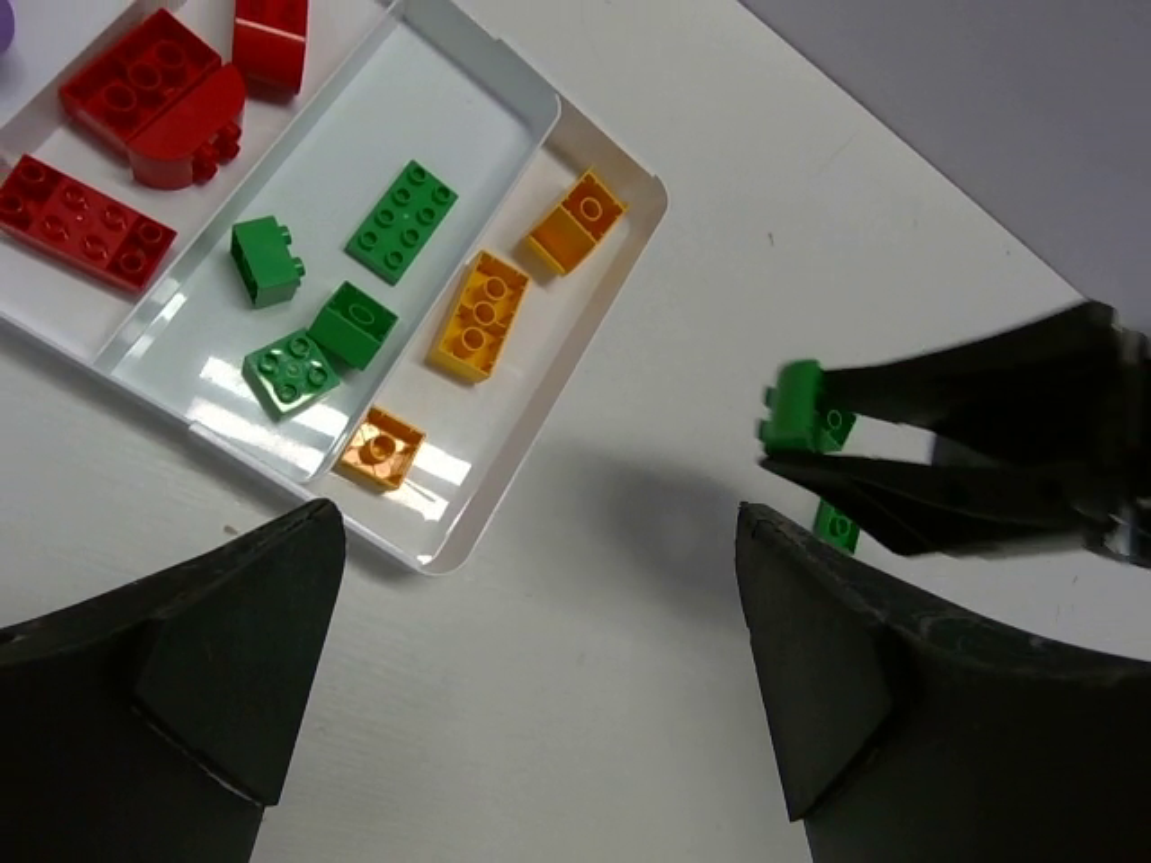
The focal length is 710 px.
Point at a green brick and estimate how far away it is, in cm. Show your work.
Pixel: (290, 373)
Edge pixels: (255, 394), (322, 353)
Size in the image = sqrt((322 - 255)^2 + (394 - 353)^2) = 79 px
True size ≈ 3.6 cm
Depth = focal length * true size / size in the image = 710 * 3.6 / 79 = 32.4 cm
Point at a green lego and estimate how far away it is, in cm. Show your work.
Pixel: (385, 243)
Edge pixels: (378, 204), (425, 240)
Size in the image = sqrt((425 - 378)^2 + (240 - 204)^2) = 59 px
True size ≈ 3.0 cm
Depth = focal length * true size / size in the image = 710 * 3.0 / 59 = 36.1 cm
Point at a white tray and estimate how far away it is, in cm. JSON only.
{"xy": [405, 80], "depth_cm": 39.6}
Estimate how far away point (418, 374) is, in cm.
38.0
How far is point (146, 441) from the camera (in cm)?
31.9
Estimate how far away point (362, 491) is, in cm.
35.9
